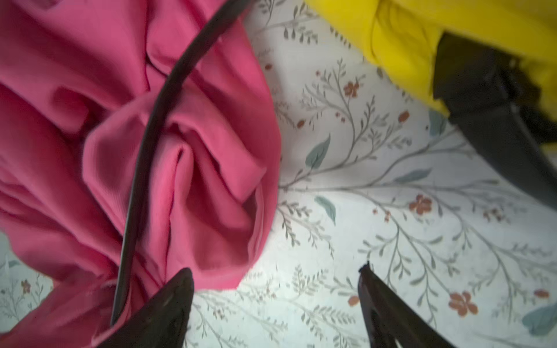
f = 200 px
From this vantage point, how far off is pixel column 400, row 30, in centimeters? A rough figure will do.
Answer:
14 centimeters
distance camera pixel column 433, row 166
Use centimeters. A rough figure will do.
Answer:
16 centimeters
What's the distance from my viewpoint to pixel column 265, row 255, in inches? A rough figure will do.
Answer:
7 inches
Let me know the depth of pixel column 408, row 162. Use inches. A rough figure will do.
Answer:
6 inches
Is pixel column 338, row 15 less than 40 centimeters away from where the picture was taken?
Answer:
yes
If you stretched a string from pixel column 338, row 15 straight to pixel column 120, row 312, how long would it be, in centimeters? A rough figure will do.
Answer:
28 centimeters
